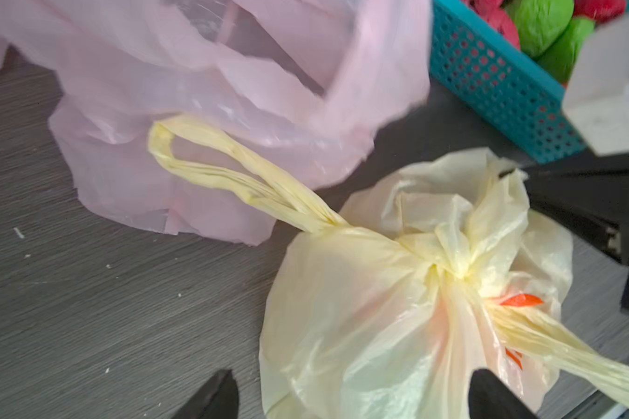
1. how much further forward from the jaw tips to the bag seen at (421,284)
The forward offset of the bag seen at (421,284) from the gripper's fingertips along the gripper's axis is 6 centimeters.
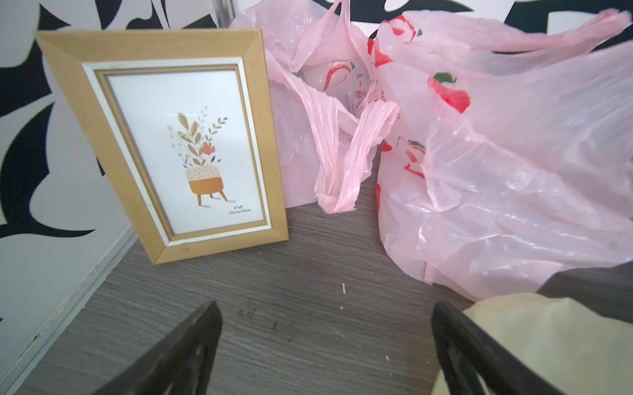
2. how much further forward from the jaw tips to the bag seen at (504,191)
The forward offset of the bag seen at (504,191) from the gripper's fingertips along the gripper's axis is 10 centimeters.
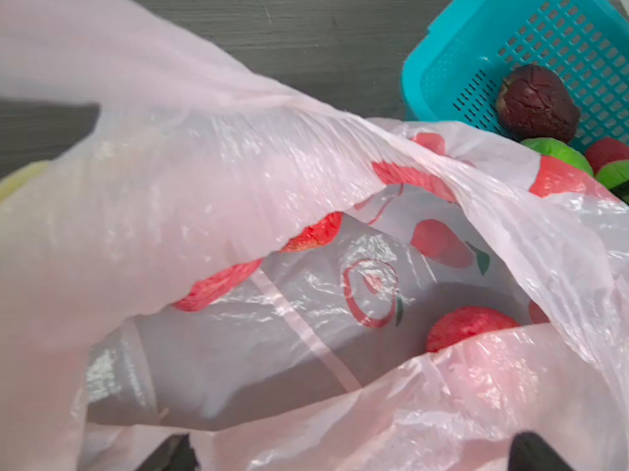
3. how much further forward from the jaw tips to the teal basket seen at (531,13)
The forward offset of the teal basket seen at (531,13) from the gripper's fingertips along the gripper's axis is 38 centimeters.
